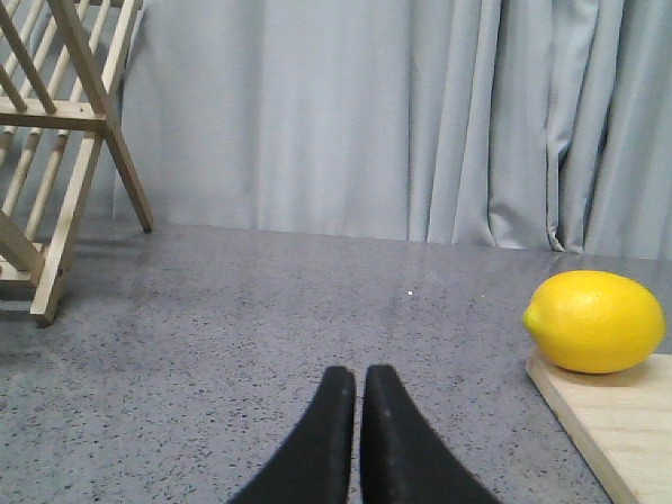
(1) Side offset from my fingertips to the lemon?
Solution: Should be 5.5 inches to the right.
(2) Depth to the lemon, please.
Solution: Roughly 12.9 inches.
